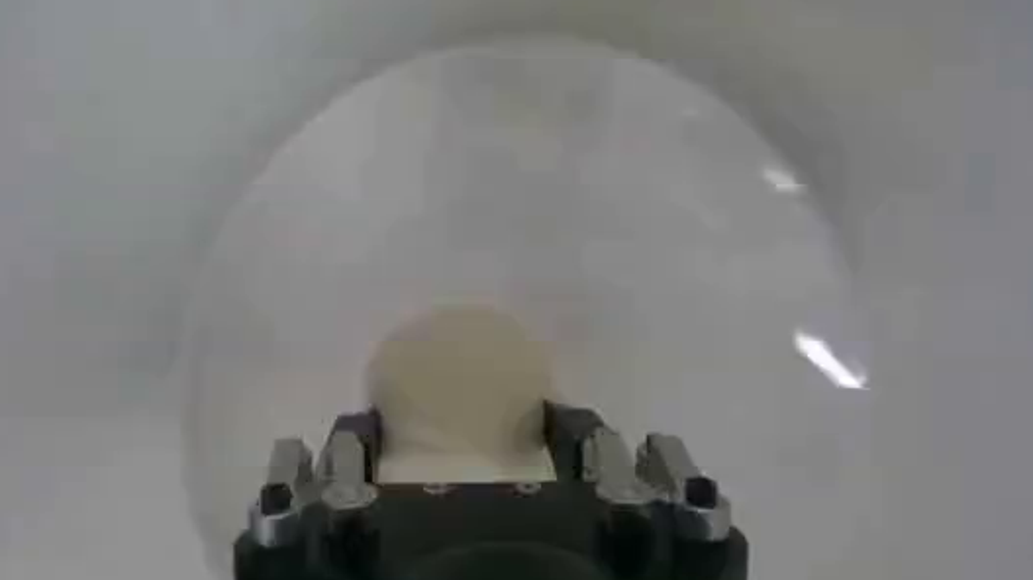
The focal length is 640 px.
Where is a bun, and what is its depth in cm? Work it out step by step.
Pixel: (457, 386)
Opposite edges: (367, 393), (551, 393)
Span in pixels = 551 − 367 = 184 px
Actual span ≈ 6.0 cm
Depth = focal length × actual span / span in pixels = 640 × 6.0 / 184 = 20.9 cm
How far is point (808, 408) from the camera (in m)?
0.297
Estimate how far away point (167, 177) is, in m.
0.261
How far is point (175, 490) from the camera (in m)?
0.259
